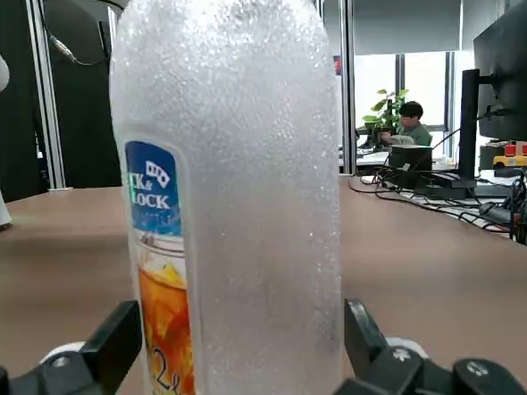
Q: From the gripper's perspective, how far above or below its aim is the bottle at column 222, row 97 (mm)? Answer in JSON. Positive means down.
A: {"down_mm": -86}
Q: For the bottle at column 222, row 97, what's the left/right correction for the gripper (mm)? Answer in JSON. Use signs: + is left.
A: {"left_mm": 4}
